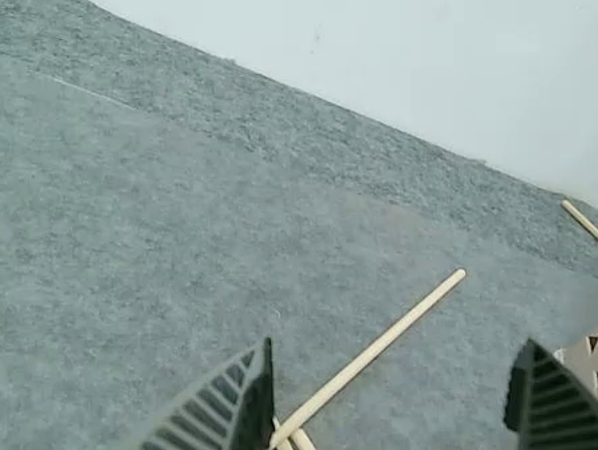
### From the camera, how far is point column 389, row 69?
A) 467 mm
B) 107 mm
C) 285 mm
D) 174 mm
A) 467 mm

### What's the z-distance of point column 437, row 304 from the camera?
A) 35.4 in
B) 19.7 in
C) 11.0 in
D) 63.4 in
C) 11.0 in

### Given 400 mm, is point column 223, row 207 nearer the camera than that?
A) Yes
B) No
A) Yes

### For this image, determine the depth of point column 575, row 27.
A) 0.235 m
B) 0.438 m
B) 0.438 m

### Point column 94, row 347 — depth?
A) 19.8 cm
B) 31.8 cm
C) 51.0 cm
A) 19.8 cm

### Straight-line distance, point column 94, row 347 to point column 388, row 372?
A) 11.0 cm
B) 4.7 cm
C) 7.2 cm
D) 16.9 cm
A) 11.0 cm

